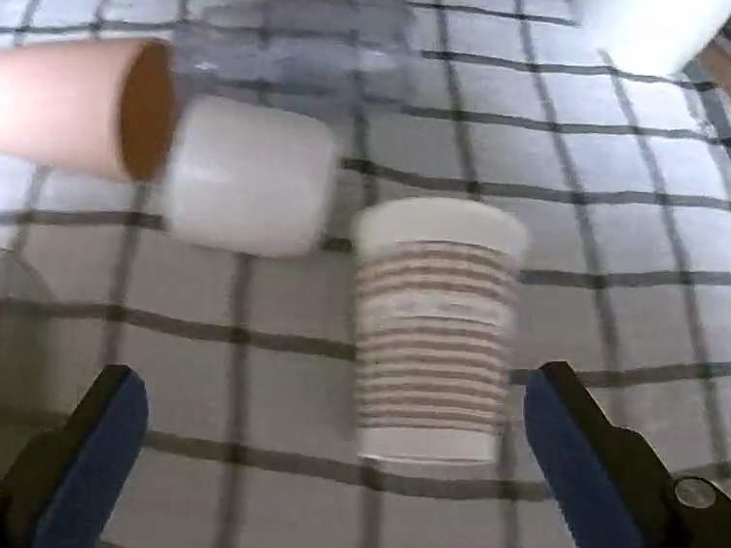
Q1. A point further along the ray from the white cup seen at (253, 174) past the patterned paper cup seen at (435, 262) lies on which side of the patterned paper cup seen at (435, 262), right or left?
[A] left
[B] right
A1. [B] right

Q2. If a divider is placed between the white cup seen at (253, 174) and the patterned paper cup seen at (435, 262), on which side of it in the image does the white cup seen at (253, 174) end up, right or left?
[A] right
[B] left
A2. [B] left

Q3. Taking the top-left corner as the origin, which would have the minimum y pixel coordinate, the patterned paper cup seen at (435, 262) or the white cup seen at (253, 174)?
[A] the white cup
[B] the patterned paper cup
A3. [A] the white cup

